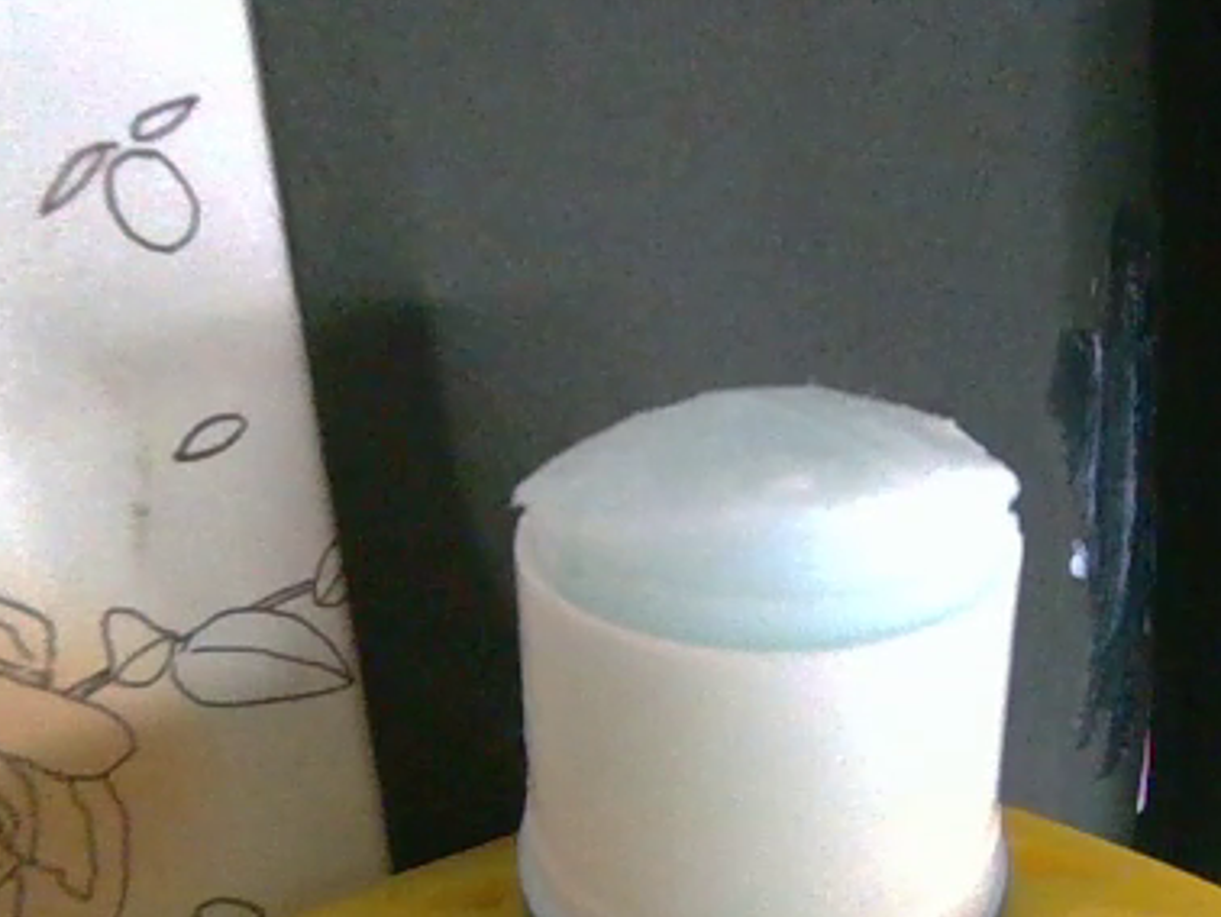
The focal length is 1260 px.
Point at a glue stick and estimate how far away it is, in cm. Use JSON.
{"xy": [767, 679], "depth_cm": 5.0}
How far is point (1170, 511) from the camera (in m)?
0.17
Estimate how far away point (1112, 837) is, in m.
0.17
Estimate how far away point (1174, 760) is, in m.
0.17
